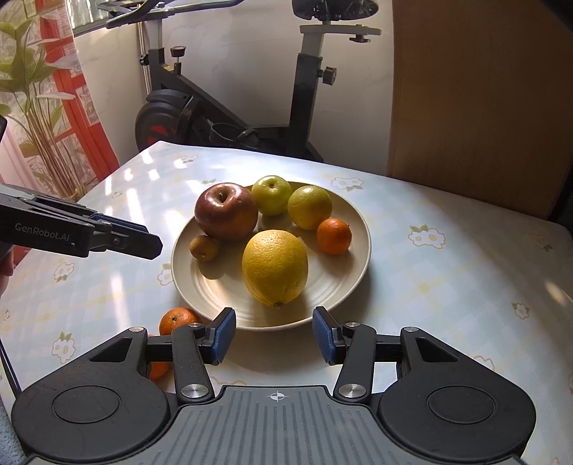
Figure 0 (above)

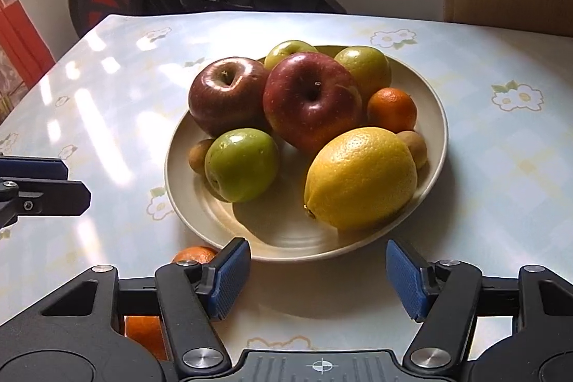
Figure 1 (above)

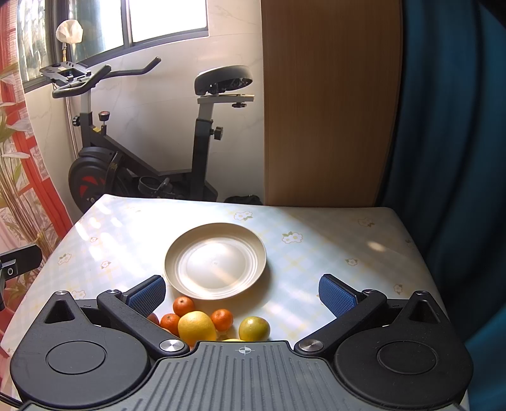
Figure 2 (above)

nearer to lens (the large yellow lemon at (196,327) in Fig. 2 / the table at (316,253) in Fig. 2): The large yellow lemon
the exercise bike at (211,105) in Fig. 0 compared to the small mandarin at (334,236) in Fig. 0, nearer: The small mandarin
